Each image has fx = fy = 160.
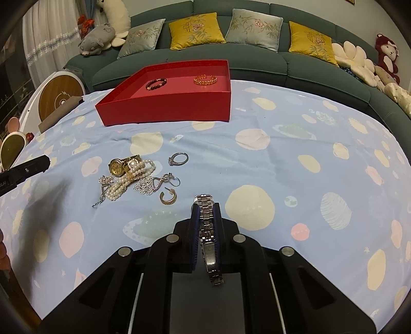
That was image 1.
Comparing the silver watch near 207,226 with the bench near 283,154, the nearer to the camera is the silver watch.
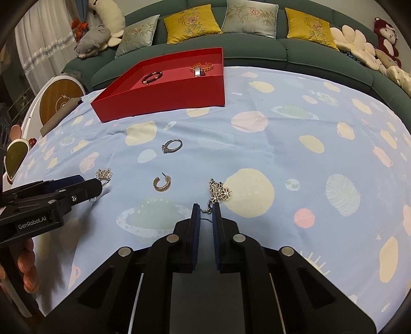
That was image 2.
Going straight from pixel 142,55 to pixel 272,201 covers 1146 mm.
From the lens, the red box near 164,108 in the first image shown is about 223 mm away.
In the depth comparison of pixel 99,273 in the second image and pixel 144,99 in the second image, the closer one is pixel 99,273 in the second image.
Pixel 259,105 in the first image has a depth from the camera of 264 mm.
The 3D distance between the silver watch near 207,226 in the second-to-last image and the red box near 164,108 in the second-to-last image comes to 184 mm.
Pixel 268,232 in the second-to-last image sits 123 mm from the camera.
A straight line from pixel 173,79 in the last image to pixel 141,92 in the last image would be 155 mm long.
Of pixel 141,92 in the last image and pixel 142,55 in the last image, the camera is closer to pixel 141,92 in the last image.
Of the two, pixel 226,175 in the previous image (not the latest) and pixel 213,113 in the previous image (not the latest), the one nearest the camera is pixel 226,175 in the previous image (not the latest).
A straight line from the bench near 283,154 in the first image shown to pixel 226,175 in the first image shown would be 80 mm long.
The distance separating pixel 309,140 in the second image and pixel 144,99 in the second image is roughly 236 mm.
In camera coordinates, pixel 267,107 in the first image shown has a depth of 259 mm.
